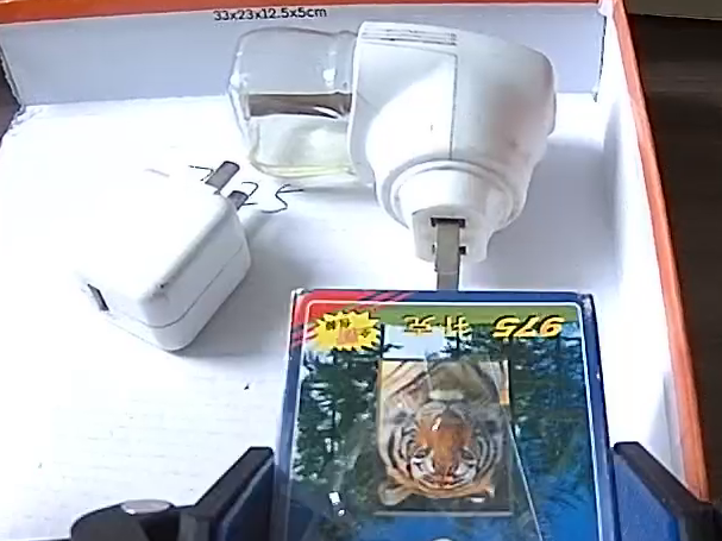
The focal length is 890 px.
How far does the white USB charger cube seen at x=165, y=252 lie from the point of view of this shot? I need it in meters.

0.228 m

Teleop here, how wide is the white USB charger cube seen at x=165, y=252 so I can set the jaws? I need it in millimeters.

49 mm

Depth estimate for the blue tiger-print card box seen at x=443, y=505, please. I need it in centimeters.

12.9 cm

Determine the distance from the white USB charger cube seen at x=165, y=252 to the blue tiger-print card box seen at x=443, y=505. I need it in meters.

0.128 m

